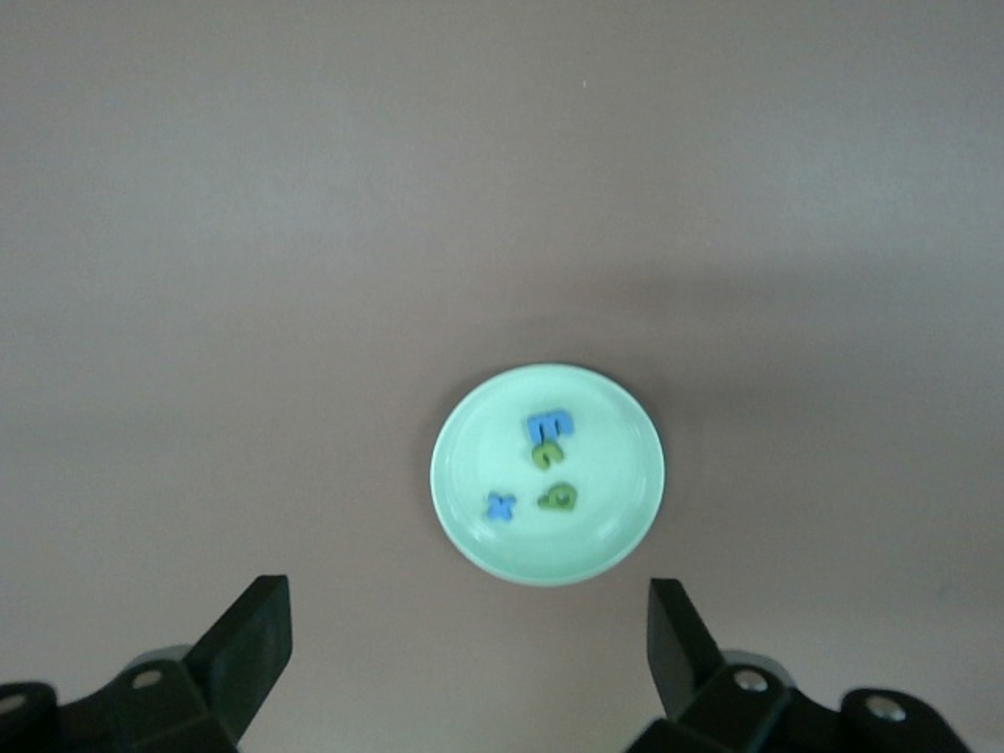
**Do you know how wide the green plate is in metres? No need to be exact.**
0.20 m

